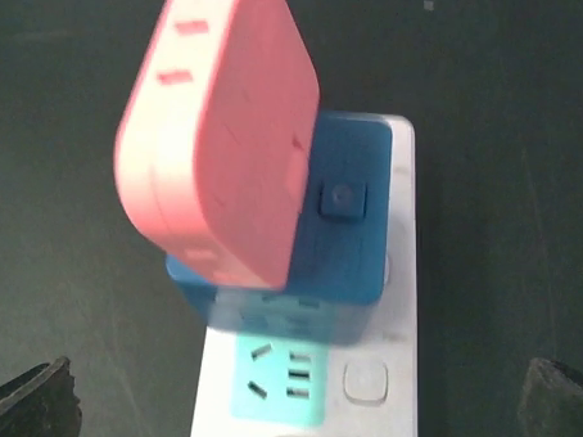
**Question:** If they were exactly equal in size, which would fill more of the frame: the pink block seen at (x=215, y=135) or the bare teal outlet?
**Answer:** the pink block

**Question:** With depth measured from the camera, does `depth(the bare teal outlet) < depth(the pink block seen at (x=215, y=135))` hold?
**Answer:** no

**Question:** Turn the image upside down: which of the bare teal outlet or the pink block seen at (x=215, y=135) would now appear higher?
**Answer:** the bare teal outlet

